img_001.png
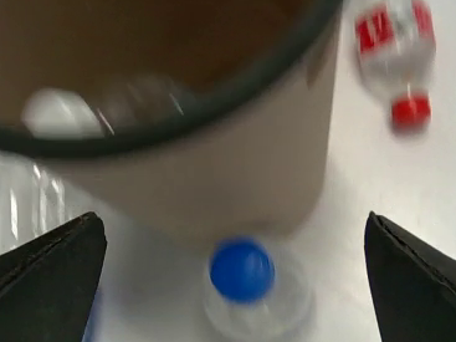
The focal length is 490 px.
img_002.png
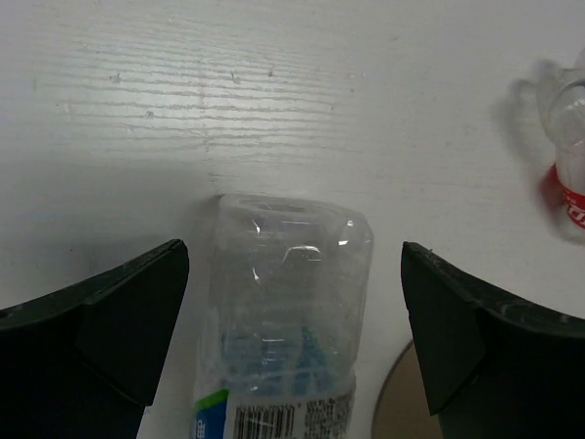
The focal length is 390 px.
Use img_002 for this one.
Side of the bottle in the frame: right.
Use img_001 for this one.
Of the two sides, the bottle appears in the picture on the right.
